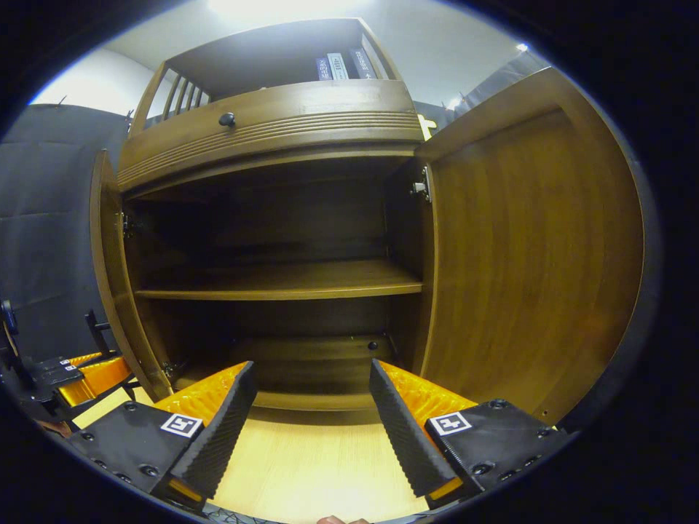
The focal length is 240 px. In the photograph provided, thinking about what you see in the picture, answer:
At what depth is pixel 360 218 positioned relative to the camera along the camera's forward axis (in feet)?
2.173

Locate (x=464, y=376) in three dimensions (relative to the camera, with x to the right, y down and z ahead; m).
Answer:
(0.137, 0.142, 0.212)

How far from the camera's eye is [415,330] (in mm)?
392

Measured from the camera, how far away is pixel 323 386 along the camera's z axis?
1.548 ft

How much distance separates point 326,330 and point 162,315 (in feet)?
1.640

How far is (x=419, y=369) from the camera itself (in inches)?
13.61

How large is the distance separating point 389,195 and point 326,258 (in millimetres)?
269

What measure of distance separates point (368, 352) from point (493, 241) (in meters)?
0.557

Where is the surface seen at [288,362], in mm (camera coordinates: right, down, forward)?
(-161, 321, 581)

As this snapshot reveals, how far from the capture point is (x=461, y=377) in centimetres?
21.9

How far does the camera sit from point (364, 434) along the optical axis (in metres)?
0.395

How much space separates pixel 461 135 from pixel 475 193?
0.068 meters

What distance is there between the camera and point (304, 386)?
1.543 ft

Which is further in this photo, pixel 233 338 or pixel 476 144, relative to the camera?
pixel 233 338

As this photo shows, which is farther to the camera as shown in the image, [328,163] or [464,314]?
[328,163]

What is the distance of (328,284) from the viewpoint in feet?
1.230

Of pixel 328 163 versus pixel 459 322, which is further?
pixel 328 163

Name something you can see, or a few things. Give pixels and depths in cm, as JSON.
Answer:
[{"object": "shoe cabinet", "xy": [274, 116], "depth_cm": 26.9}]
